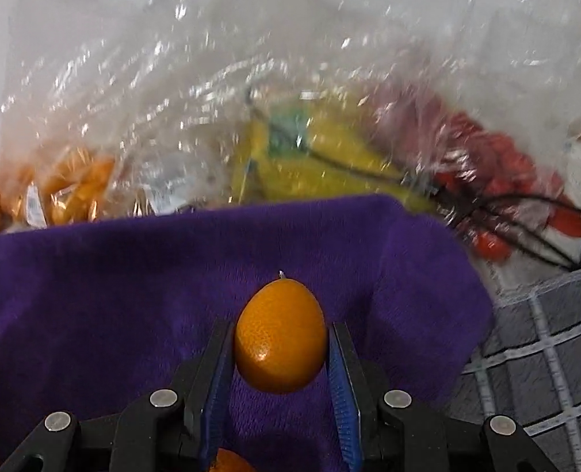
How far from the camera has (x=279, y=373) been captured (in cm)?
10.1

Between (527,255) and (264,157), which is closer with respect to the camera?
(527,255)

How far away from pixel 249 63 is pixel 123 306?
6.60 inches

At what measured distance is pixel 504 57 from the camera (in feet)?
0.67

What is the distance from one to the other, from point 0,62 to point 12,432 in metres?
0.36

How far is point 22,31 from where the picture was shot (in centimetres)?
18.1

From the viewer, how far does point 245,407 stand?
146 millimetres

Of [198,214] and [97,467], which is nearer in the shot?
[97,467]

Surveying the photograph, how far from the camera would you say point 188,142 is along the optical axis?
0.722ft

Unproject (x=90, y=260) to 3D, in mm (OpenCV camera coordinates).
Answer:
(-137, 16, 214)

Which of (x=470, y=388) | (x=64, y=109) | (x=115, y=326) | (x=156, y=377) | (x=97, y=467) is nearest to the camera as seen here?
(x=97, y=467)

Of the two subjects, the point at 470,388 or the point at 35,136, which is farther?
the point at 35,136

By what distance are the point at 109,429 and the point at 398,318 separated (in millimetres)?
113

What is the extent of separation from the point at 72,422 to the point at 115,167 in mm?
210

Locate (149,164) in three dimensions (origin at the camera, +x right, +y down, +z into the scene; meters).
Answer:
(-0.096, -0.049, 0.226)

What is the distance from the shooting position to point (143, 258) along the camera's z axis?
20.9cm

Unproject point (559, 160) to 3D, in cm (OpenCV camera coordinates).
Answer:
(19.7, -5.6, 20.1)

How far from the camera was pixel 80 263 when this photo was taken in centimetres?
21.6

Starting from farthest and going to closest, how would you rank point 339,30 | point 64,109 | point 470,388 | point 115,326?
point 64,109
point 339,30
point 115,326
point 470,388

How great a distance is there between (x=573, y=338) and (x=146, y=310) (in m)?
0.23

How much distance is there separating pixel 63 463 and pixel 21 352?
7.69 inches

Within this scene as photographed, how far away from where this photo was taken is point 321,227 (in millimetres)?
182

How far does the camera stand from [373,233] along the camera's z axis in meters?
0.17
